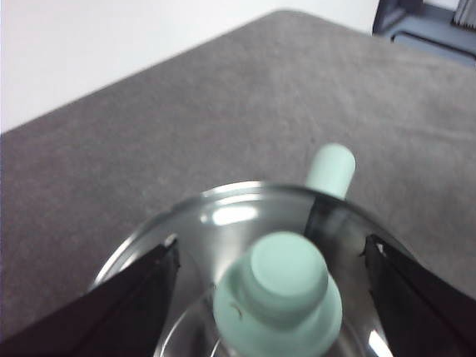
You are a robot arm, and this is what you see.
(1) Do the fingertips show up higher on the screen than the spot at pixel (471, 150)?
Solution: no
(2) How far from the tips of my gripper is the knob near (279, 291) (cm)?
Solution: 1.8
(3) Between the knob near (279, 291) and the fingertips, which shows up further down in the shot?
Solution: the knob near (279, 291)
